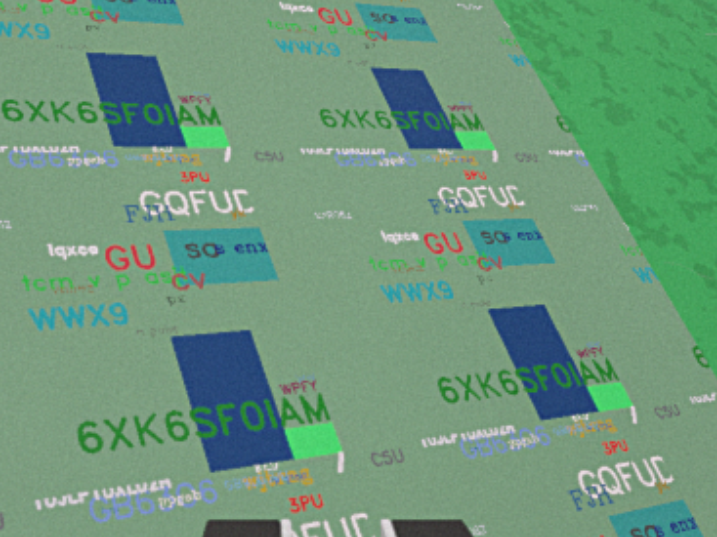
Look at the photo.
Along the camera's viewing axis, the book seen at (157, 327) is 0.146 meters out.
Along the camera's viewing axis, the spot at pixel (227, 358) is 0.148 meters out.
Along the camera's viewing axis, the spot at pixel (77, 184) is 0.155 meters out.
